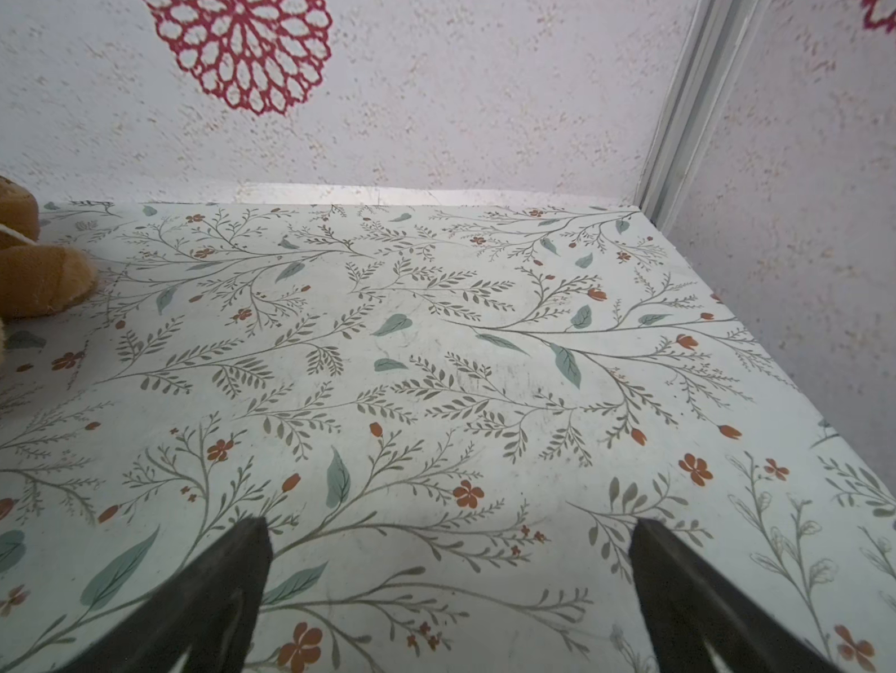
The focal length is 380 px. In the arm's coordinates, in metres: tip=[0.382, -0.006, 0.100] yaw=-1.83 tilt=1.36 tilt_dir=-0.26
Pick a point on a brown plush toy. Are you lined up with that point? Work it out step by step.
Brown plush toy: pixel (39, 276)
Where the gripper would land, going straight down: (448, 652)
Offset right in the image ≈ -0.301 m
Offset up in the image ≈ 0.190 m
Image right, in the arm's axes = (cos(yaw), sin(yaw)) = (cos(-1.83), sin(-1.83)) = (-0.256, -0.967)
Image up, in the arm's axes = (-sin(yaw), cos(yaw)) = (0.967, -0.256)
Move = offset right × image right + offset up × image up = -0.301 × (-0.256, -0.967) + 0.190 × (0.967, -0.256) = (0.261, 0.242) m
Target = tip + move = (0.382, -0.006) + (0.261, 0.242) = (0.643, 0.236) m
Length of the move = √(0.261² + 0.242²) = 0.356 m
Lined up (within 0.02 m)? 0.356 ≥ 0.02, so no
